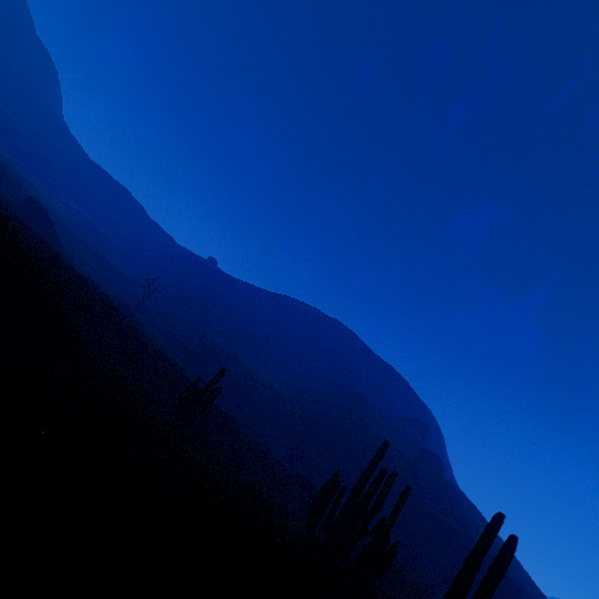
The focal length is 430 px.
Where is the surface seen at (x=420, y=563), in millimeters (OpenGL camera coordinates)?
(11610, -25917, -39896)

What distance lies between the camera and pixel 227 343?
69091 mm

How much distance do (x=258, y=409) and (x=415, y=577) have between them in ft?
83.5

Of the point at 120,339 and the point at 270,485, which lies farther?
the point at 270,485

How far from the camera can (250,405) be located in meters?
52.4

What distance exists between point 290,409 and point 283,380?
13.0m

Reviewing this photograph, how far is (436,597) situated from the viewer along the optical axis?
113 ft

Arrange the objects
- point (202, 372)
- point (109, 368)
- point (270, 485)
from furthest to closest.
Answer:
point (202, 372), point (270, 485), point (109, 368)

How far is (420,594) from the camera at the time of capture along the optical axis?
2587cm

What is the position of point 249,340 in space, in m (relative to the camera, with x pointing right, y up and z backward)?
(-9.59, -7.92, -76.58)

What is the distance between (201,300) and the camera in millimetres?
78402

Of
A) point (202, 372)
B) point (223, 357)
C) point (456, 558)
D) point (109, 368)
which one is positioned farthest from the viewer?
point (223, 357)

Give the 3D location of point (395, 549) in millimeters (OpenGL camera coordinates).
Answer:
(3190, -8535, -13889)

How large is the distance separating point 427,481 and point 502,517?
51777 millimetres

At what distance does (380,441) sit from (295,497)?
3166 centimetres

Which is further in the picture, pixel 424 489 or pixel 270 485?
pixel 424 489

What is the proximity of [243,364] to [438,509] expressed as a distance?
32.3 meters

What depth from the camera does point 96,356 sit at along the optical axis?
68.3 feet

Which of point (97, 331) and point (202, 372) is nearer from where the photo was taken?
point (97, 331)

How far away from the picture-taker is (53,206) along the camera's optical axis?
248 feet

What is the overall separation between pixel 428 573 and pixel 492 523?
3743 centimetres

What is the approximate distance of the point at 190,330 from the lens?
63.3 m

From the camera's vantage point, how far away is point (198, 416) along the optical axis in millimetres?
21368
